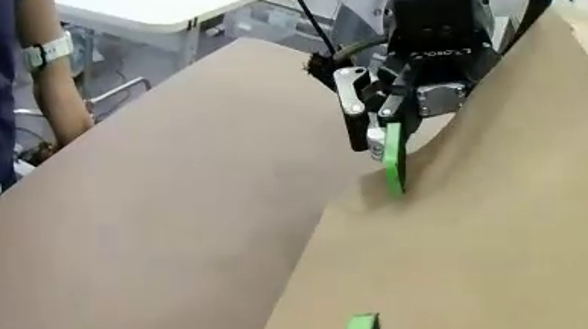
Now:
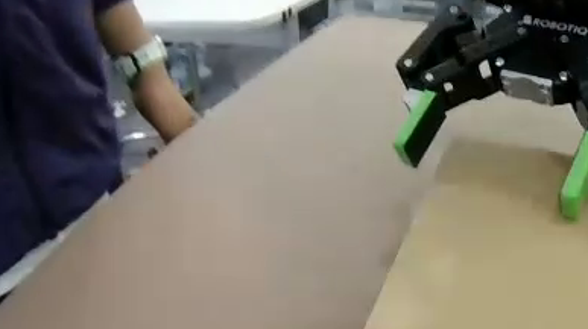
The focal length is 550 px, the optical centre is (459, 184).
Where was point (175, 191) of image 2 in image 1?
[71, 190]
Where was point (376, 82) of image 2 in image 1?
[265, 111]
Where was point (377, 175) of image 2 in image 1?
[256, 203]
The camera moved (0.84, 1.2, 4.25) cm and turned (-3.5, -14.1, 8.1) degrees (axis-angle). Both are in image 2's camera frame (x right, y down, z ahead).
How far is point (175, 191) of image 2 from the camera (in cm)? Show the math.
Match in image 1: (71, 190)
Lens distortion: too large to triangulate
Depth ≈ 38.6 cm
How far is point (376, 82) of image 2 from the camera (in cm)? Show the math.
Match in image 1: (265, 111)
Lens distortion: too large to triangulate
Depth ≈ 58.1 cm
